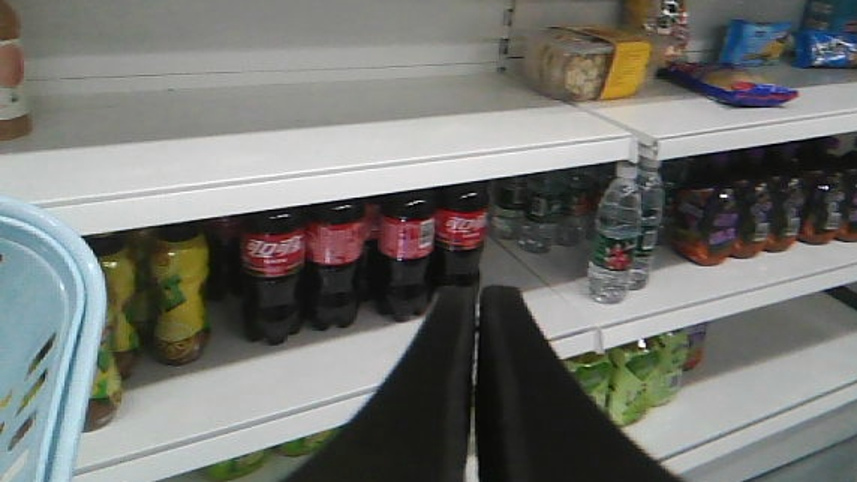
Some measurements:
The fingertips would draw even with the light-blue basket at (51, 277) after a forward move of 17.0 cm.
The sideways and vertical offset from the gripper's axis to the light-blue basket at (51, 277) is 17.3 cm to the left and 8.6 cm down.
